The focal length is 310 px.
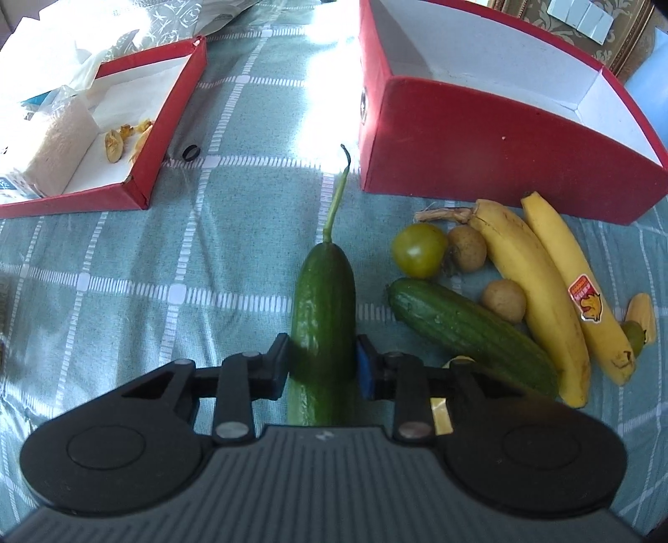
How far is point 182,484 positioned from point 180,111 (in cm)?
27.6

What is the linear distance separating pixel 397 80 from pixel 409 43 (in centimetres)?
19.0

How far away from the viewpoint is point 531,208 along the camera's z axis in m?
0.177

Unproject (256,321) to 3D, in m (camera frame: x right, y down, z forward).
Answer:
(-0.039, 0.033, 0.176)

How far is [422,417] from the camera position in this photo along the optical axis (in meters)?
0.065

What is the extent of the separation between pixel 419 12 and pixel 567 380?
0.322 metres

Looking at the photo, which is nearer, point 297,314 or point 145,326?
point 297,314

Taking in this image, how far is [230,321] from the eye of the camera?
176 millimetres

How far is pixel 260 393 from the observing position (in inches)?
3.91

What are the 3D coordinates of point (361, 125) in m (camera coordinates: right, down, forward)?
(0.029, -0.105, 0.217)

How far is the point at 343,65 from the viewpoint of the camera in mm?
265

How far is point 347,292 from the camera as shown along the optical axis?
0.477ft

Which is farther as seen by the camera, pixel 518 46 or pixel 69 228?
pixel 518 46

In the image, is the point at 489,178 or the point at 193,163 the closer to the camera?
the point at 489,178

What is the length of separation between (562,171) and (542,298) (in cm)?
9.0

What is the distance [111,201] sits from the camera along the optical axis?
0.609ft

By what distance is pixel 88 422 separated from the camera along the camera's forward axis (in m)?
0.049

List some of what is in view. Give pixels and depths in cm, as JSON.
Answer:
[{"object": "shallow red lid", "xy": [165, 115], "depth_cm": 20.2}, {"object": "green tomato", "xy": [419, 250], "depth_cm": 16.5}, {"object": "big red box", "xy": [501, 138], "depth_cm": 14.4}, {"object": "long-stemmed cucumber", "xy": [323, 300], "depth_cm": 14.0}]
